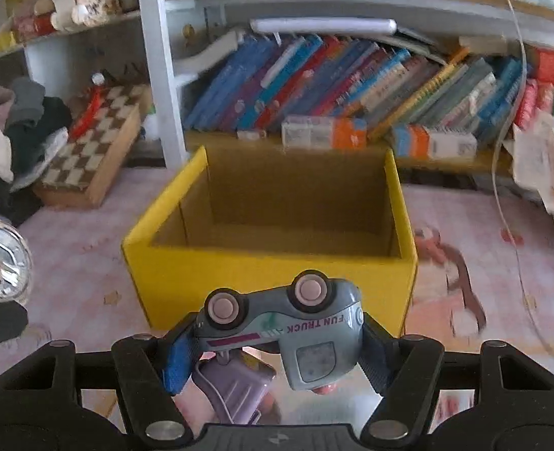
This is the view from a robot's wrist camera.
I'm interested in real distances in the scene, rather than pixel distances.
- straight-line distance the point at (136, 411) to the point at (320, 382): 69mm
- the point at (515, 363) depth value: 72mm
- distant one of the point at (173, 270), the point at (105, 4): the point at (105, 4)
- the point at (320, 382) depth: 114mm
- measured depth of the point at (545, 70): 520mm
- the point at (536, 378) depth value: 64mm
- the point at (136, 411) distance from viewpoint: 60mm
